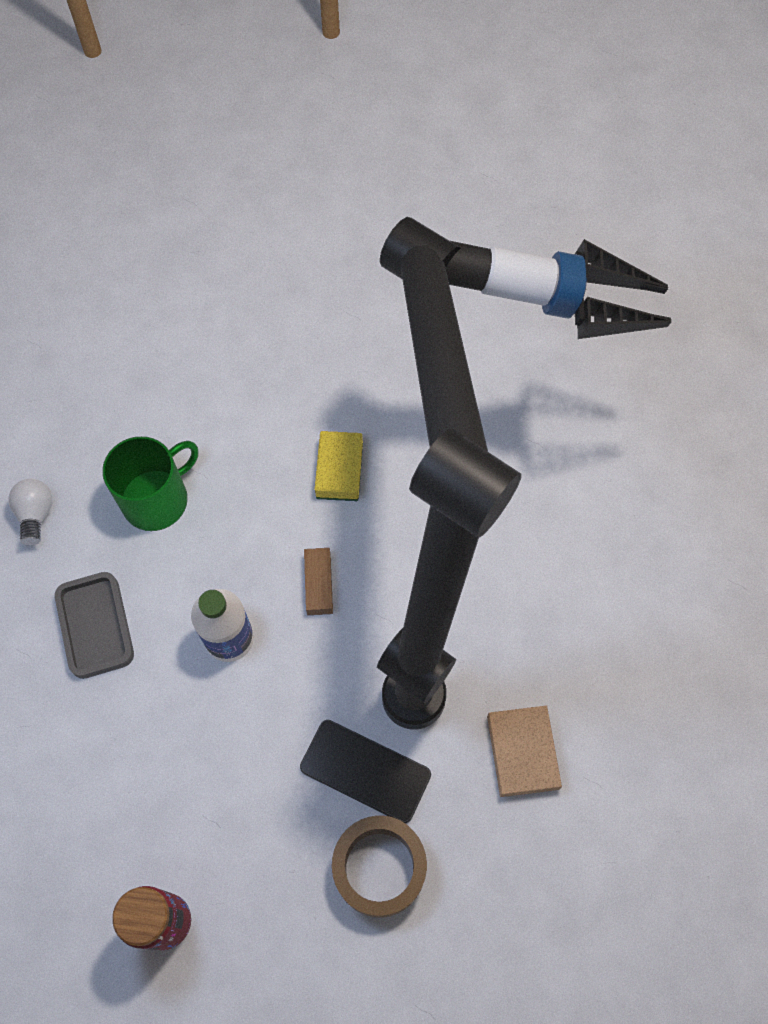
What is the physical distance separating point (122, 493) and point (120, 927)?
0.550 metres

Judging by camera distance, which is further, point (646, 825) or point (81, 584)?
point (81, 584)

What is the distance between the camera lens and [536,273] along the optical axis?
111.2 centimetres

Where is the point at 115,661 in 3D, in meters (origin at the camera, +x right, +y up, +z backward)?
(-0.325, -0.181, -1.302)

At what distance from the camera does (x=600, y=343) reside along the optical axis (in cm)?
149.2

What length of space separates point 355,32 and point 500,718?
44.24 inches

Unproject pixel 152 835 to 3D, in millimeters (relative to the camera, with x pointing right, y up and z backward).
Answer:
(-267, -372, -1238)

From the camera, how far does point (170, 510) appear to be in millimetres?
1356

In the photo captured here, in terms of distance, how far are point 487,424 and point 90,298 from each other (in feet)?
1.941

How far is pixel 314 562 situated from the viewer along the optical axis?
1344 millimetres

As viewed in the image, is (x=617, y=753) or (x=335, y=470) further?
(x=335, y=470)

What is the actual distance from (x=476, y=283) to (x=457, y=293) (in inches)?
16.50

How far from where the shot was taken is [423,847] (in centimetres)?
118.5

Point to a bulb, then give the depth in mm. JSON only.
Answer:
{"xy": [30, 508], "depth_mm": 1351}

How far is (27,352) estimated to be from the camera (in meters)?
1.492

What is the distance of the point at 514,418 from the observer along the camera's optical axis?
144.7 cm

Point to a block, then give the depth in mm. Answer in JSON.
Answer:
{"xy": [318, 581], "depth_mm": 1334}

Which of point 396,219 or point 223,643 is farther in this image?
point 396,219

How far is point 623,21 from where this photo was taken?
5.664 ft
